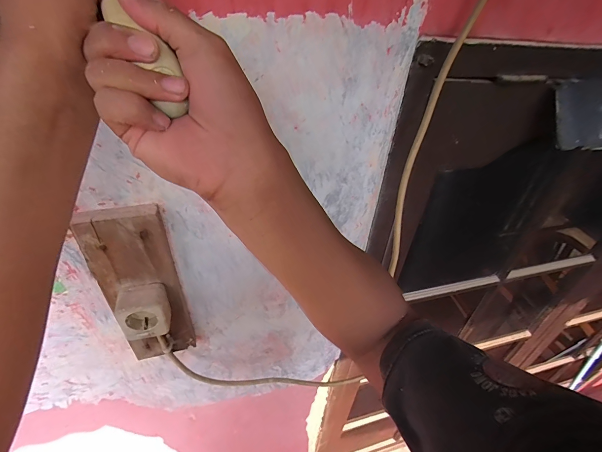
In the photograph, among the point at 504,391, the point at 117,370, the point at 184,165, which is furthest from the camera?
the point at 117,370

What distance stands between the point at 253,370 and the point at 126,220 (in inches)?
18.36

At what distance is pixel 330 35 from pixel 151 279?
14.62 inches

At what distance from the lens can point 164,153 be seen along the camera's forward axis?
188mm

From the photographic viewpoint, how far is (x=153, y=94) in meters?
0.180

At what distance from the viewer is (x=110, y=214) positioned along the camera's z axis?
0.366 meters

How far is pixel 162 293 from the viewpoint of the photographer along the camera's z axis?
1.416 feet

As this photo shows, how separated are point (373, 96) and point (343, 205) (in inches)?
6.33

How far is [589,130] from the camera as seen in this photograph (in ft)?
1.535

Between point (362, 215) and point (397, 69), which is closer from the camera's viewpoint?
point (397, 69)

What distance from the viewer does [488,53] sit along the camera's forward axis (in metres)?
0.407

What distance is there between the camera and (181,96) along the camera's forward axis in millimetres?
183

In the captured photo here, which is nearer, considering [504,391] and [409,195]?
[504,391]

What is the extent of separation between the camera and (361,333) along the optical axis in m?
0.314

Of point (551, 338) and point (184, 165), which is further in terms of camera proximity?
point (551, 338)

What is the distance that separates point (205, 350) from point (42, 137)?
19.80 inches

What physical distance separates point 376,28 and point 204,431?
92.2cm

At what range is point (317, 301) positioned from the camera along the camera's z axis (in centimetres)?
29.4

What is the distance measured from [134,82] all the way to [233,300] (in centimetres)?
41.5

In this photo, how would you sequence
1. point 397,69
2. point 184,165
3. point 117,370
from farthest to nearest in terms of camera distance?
point 117,370 → point 397,69 → point 184,165

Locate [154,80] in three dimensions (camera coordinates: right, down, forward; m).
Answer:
(-0.082, -0.082, 0.178)

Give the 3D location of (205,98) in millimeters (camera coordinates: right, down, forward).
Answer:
(-55, -73, 183)

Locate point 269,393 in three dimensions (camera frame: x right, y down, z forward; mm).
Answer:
(-76, 406, 772)
